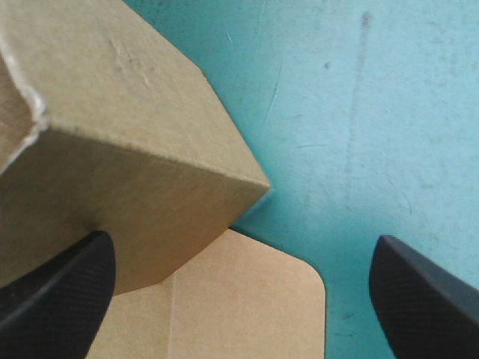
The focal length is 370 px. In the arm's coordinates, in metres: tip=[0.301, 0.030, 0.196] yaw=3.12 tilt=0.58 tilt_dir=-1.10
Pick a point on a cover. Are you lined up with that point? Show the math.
Cover: pixel (251, 299)
Spot straight below the gripper: (294, 238)
Error right in the image ≈ -0.028 m
Error up in the image ≈ -0.040 m
Image right, in the arm's axes = (cos(yaw), sin(yaw)) = (cos(3.12), sin(3.12)) = (-1.000, 0.022)
Image up, in the arm's axes = (-sin(yaw), cos(yaw)) = (-0.022, -1.000)
Move = error right × image right + error up × image up = -0.028 × (-1.000, 0.022) + (-0.040) × (-0.022, -1.000) = (0.029, 0.039) m
Target = tip + move = (0.301, 0.030) + (0.029, 0.039) = (0.330, 0.069) m
Length of the move = √(0.029² + 0.039²) = 0.049 m
Lined up (within 0.02 m)? 0.049 ≥ 0.02, so no
